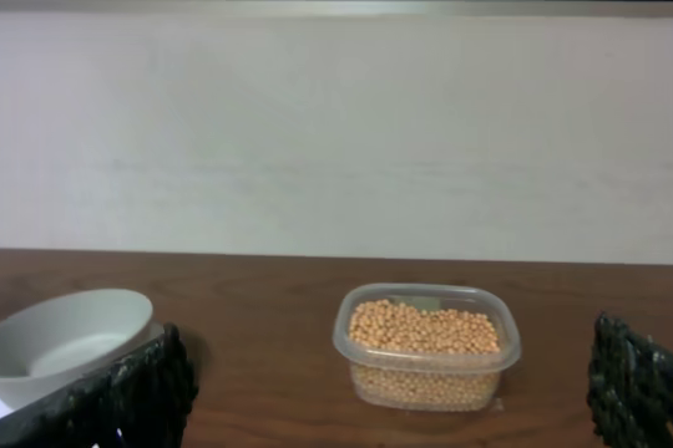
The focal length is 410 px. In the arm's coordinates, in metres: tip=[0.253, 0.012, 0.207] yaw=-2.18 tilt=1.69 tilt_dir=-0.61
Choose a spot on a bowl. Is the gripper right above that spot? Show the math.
Bowl: pixel (67, 335)
Where the gripper would land: below the image
Offset right in the image ≈ -0.284 m
Offset up in the image ≈ 0.232 m
Image right, in the arm's axes = (cos(yaw), sin(yaw)) = (cos(-2.18), sin(-2.18)) = (-0.572, -0.820)
Image up, in the arm's axes = (-sin(yaw), cos(yaw)) = (0.820, -0.572)
Move = offset right × image right + offset up × image up = -0.284 × (-0.572, -0.820) + 0.232 × (0.820, -0.572) = (0.353, 0.100) m
Target = tip + move = (0.253, 0.012) + (0.353, 0.100) = (0.606, 0.112) m
Length of the move = √(0.353² + 0.100²) = 0.367 m
Lined up (within 0.02 m)? 0.367 ≥ 0.02, so no
